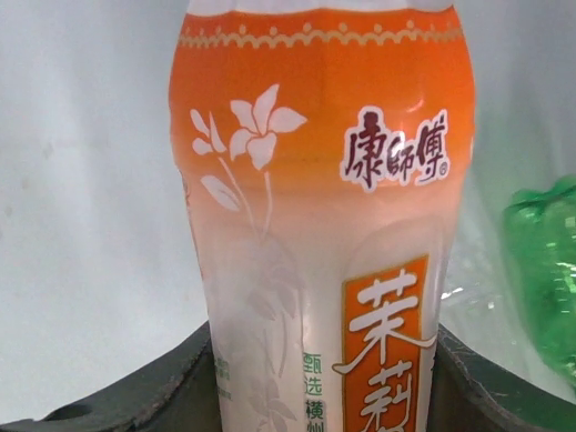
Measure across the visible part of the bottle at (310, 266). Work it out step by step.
True span ≈ 5.1 cm
Edge pixels: (200, 266), (445, 266)
Span in pixels = 445 − 200 = 245 px
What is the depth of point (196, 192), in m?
0.09
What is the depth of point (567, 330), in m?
0.28
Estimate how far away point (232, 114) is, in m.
0.08
